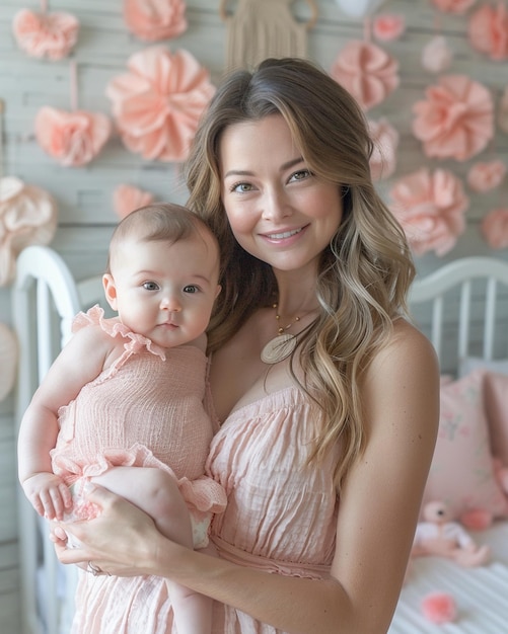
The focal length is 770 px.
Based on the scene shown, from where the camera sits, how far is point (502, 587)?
1.96m

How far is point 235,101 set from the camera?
127cm

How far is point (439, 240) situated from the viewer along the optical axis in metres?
2.51

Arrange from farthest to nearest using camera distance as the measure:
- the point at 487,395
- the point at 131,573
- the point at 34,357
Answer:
the point at 487,395 > the point at 34,357 > the point at 131,573

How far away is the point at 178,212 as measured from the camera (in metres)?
1.21

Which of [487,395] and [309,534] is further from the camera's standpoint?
[487,395]

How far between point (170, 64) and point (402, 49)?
832 mm

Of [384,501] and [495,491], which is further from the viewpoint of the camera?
[495,491]

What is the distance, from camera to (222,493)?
3.73 ft

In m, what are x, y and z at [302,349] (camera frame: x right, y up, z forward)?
(0.08, -0.05, 1.26)

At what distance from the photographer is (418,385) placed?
114cm

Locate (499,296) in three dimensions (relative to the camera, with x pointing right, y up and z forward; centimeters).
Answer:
(88, 7, 277)

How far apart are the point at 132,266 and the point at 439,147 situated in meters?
1.62

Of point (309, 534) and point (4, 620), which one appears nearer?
point (309, 534)

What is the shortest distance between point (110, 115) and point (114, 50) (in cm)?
17

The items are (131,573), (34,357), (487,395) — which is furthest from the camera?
(487,395)

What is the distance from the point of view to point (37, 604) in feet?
7.04

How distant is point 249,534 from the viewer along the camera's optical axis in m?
1.16

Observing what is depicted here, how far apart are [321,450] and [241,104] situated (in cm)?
57

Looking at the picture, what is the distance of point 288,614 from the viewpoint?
1.06 m

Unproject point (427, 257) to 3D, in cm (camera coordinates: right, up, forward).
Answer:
(58, 20, 259)

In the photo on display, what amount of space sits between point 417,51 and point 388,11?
16 centimetres

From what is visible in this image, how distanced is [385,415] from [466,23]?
6.21 ft
